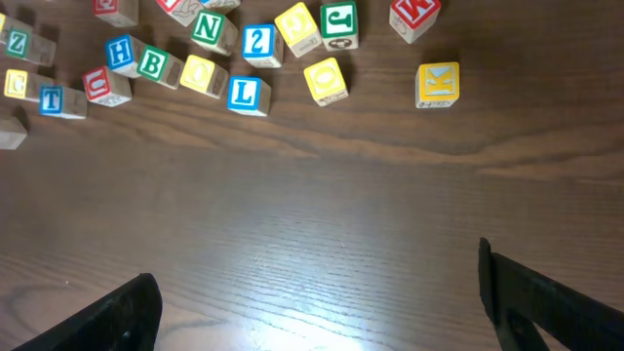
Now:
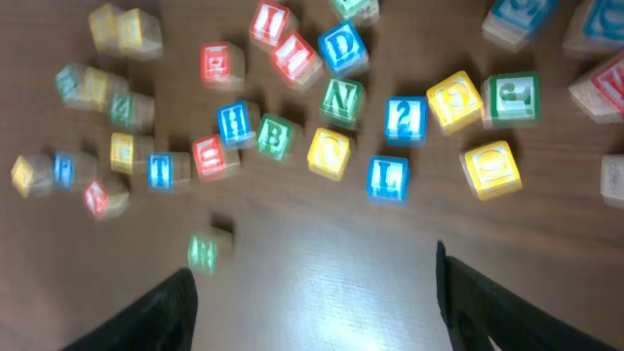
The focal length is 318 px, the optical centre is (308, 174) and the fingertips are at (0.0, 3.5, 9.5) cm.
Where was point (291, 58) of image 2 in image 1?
out of view
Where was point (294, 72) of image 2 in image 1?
[172, 8]
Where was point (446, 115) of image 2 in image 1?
[290, 38]
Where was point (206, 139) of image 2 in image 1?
[95, 71]
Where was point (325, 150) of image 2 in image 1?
[195, 75]
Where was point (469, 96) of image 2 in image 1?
[306, 22]
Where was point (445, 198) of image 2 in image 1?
[300, 117]
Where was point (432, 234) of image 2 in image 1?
[290, 150]
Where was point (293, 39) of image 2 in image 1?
out of view
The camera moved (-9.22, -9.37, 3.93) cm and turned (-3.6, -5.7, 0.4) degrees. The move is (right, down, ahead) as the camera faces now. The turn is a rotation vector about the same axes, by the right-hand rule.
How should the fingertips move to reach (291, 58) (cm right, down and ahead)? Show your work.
Match in image 1: out of view, so can't triangulate
Depth ≈ 26.5 cm
Right of the camera = (x - centre x) × depth / focal length = (291 - 308) × 26.5 / 318 = -1.4 cm
Down from the camera = (y - centre y) × depth / focal length = (58 - 174) × 26.5 / 318 = -9.7 cm
From the fingertips = (right, down, depth) - fingertips = (-1.4, -9.7, 26.5) - (0.0, 3.5, 9.5) = (-1.4, -13.2, 17.0) cm
If I closed now, would that point be between the fingertips? no
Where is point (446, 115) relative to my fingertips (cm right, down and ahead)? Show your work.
Match in image 1: (290, 38)
Lens distortion: small
Corrected for the turn = (290, 38) rotated by (3.6, 5.7, -0.4) degrees = (321, 14)
Shift in x = 321 - 446 = -125 px
Pixels from centre = 321 - 308 = 13 px
Depth = (focal length × move right - pixels from centre × move ahead) / shift = (318 × (-9.22) - 13 × 3.93) / (-125) = (-2931.96 - 51.09) / (-125) = -2983.05 / (-125) = 23.9 cm
Right of the camera = (x - centre x) × depth / focal length = (446 - 308) × 23.9 / 318 = 10.4 cm
Down from the camera = (y - centre y) × depth / focal length = (115 - 174) × 23.9 / 318 = -4.4 cm
From the fingertips = (right, down, depth) - fingertips = (10.4, -4.4, 23.9) - (0.0, 3.5, 9.5) = (10.4, -7.9, 14.4) cm
If I closed now, would that point be between the fingertips? no
